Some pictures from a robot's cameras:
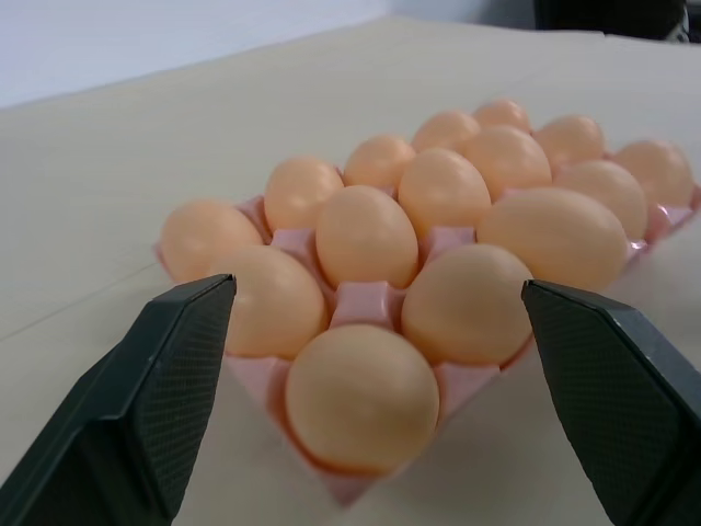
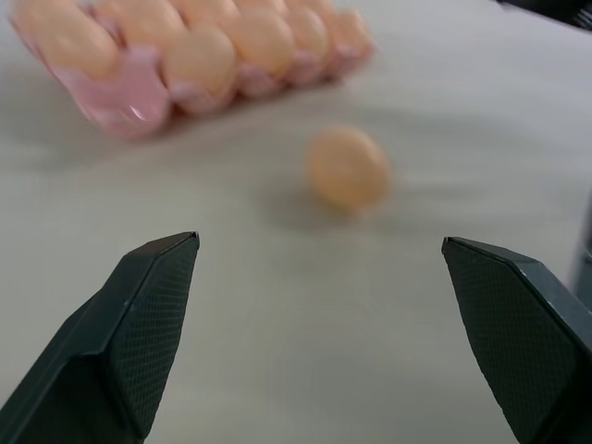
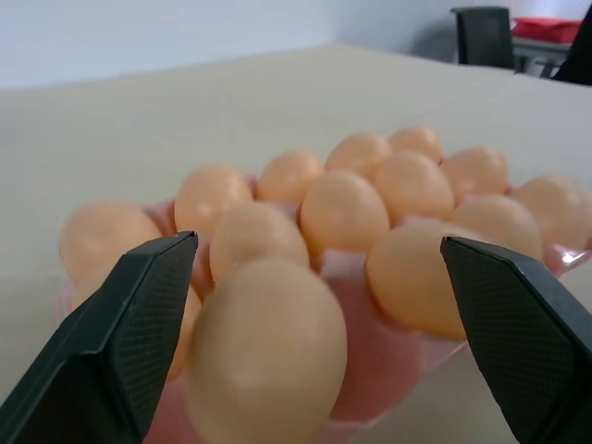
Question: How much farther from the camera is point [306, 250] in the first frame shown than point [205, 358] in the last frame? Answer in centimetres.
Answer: 8

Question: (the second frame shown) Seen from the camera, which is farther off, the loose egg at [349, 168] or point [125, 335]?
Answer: loose egg at [349, 168]

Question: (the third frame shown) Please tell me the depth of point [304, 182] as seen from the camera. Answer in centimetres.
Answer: 18

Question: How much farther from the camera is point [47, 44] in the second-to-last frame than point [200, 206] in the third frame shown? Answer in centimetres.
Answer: 4

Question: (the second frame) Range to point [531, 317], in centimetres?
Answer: 7

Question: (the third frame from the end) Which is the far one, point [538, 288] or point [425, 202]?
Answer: point [425, 202]

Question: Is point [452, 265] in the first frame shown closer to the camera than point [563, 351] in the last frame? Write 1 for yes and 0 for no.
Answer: 0

